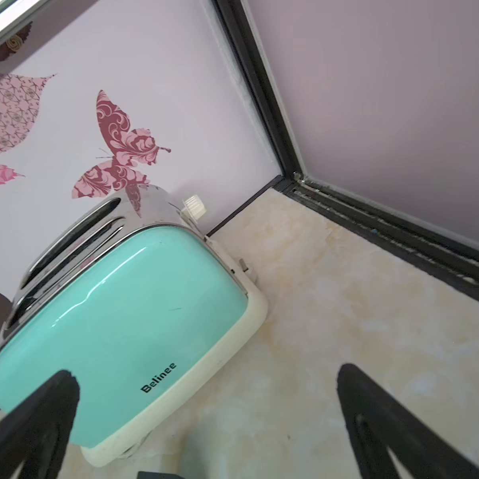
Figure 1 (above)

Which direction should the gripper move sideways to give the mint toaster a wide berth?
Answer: Right
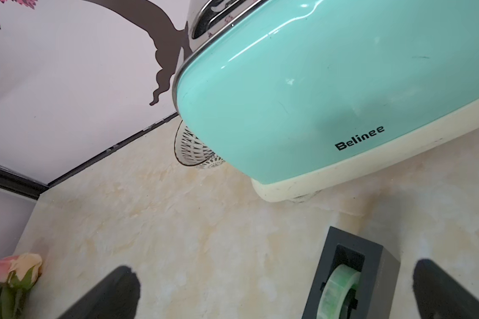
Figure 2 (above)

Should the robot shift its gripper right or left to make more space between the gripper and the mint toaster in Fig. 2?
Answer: Left
